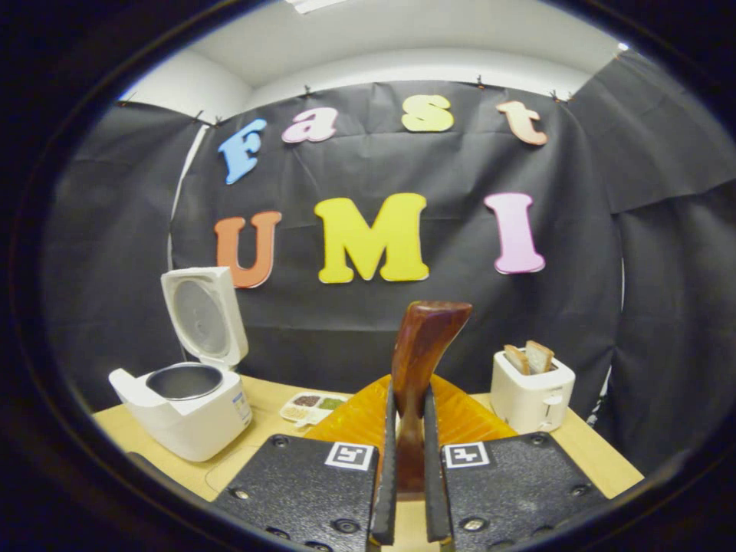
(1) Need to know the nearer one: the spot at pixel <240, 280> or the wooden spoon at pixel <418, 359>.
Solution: The wooden spoon at pixel <418, 359>
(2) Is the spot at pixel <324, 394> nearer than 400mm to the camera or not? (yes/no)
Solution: No
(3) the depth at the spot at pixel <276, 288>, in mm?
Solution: About 794mm
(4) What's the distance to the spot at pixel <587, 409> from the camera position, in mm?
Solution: About 538mm
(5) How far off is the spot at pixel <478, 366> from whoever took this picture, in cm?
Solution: About 67cm
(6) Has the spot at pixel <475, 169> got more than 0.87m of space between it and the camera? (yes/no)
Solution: No
